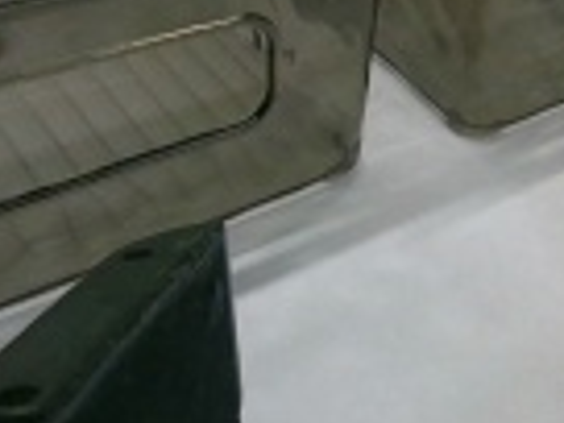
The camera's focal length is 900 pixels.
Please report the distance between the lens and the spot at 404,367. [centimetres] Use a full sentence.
Seen from the camera, the spot at 404,367 lies at a depth of 21.2 cm.
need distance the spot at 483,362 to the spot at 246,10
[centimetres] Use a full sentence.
The distance separating the spot at 483,362 and the spot at 246,10 is roughly 9.8 cm.
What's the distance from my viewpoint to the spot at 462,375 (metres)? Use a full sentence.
The distance between the lens and the spot at 462,375 is 0.210 m.
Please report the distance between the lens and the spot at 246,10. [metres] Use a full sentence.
The spot at 246,10 lies at roughly 0.202 m from the camera.
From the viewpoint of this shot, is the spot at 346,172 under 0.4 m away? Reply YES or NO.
YES
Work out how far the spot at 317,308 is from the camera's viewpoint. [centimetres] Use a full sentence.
In this image, the depth of the spot at 317,308 is roughly 22.5 cm.
